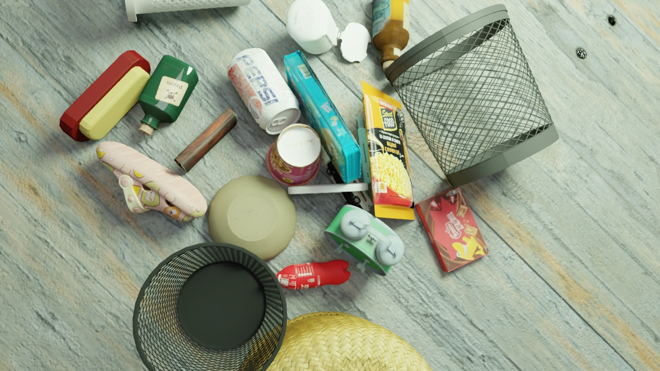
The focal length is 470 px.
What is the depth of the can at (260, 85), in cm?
79.8
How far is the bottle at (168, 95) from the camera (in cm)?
79.2
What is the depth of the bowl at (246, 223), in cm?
78.8
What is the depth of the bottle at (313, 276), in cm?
79.0
